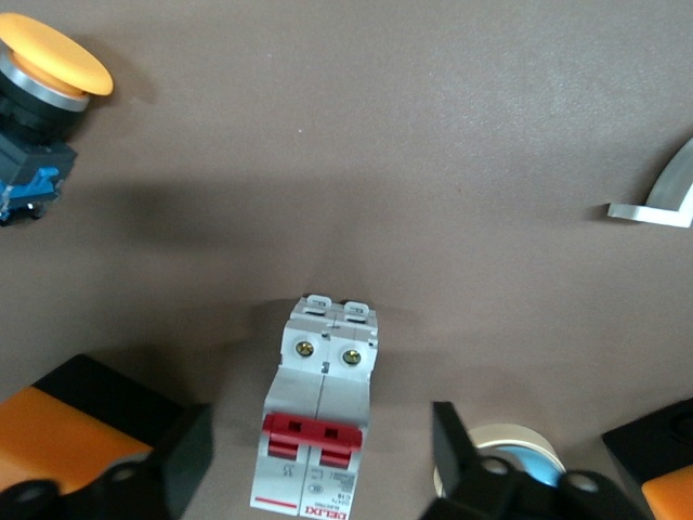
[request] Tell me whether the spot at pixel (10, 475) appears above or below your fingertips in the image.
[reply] below
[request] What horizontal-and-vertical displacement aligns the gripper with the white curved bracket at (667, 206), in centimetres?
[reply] right 13.7, up 8.1
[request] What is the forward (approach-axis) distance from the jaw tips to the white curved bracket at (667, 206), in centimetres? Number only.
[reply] 0.8
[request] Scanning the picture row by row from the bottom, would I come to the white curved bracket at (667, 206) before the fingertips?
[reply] no
